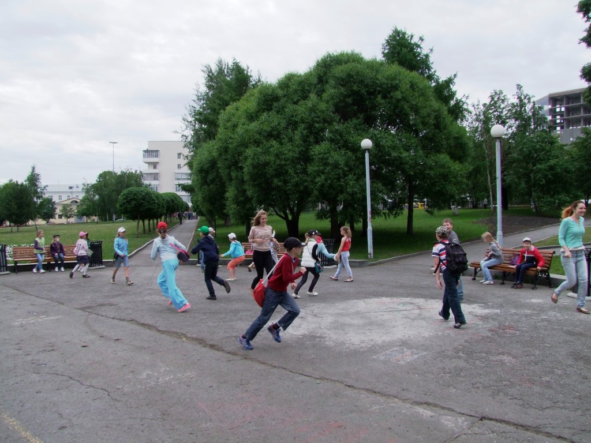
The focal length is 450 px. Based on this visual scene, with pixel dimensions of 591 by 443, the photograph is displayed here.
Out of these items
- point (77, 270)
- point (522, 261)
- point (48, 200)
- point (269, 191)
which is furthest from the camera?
point (48, 200)

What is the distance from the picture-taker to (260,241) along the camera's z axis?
9742 millimetres

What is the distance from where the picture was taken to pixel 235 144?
907 inches

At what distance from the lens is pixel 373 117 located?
22.0 meters

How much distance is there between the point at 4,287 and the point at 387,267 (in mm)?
12243

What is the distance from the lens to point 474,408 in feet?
13.8

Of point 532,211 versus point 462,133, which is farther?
point 532,211

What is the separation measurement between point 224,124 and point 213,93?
14103 mm

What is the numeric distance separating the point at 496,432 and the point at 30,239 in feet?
134

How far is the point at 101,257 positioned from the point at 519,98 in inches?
1624

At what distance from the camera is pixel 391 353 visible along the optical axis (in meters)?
5.86

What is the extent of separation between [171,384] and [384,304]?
5.31 m

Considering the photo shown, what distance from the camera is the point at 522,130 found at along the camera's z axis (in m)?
43.3

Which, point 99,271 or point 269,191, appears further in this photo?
point 269,191

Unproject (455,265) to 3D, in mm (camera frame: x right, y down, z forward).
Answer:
(2450, 667, 6812)

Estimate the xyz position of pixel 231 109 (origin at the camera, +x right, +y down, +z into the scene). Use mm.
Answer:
(-3987, -6955, 27594)

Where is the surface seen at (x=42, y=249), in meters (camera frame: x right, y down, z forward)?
(-9.49, 1.05, 16.73)

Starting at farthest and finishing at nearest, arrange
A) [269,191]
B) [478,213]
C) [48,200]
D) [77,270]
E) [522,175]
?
[48,200], [478,213], [522,175], [269,191], [77,270]

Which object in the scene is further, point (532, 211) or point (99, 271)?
point (532, 211)

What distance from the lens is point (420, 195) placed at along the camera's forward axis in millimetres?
22953

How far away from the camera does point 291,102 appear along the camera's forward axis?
22375 mm

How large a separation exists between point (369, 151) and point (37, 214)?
54.1 m

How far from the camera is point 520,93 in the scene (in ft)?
143
